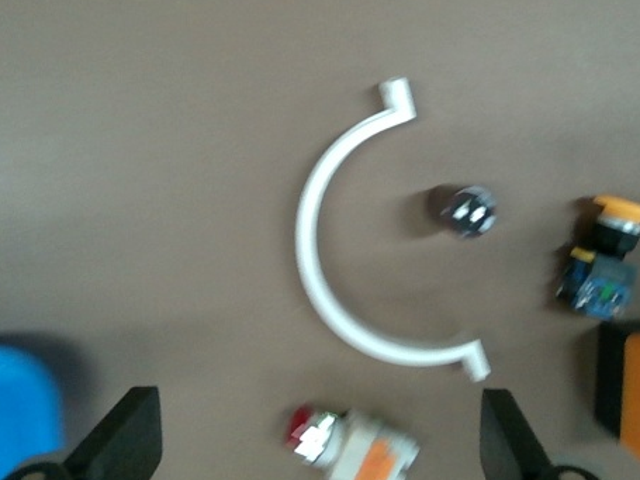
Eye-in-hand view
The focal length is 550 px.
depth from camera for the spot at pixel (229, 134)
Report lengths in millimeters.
338 millimeters
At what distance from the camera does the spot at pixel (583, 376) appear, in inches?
14.9 inches
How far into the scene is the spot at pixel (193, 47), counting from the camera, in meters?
0.329 meters
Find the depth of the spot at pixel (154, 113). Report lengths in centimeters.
33.3 centimeters
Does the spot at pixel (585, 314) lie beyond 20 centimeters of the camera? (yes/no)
Yes
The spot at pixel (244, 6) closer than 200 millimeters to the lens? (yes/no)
No
